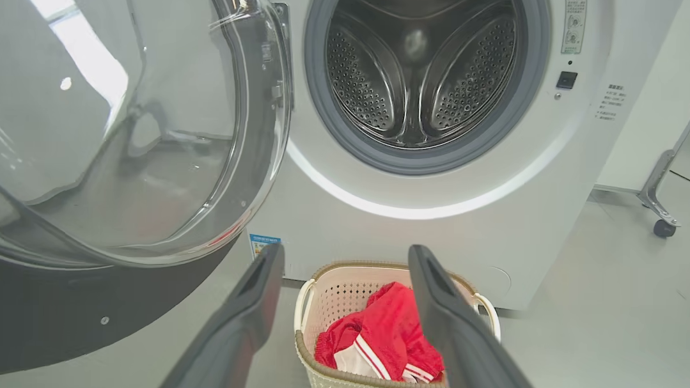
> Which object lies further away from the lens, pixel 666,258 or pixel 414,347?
Looks like pixel 666,258.
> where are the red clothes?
the red clothes are in the basket on the floor.
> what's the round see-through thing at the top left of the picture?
a washing machine door
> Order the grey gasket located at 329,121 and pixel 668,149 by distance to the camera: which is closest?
It looks like the grey gasket located at 329,121 is nearer.
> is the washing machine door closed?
no, it's open
